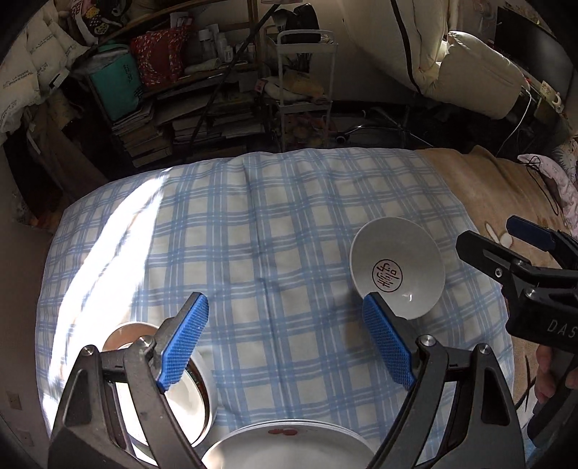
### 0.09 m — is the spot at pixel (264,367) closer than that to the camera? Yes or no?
no

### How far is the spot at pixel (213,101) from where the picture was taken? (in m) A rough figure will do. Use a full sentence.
Measured from the camera, the spot at pixel (213,101) is 0.75 m away.

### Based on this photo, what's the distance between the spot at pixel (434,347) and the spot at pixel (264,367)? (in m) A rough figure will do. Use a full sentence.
Between the spot at pixel (434,347) and the spot at pixel (264,367), the distance is 0.19 m.

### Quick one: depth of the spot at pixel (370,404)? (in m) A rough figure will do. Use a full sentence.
Along the camera's viewing axis, the spot at pixel (370,404) is 0.17 m out.

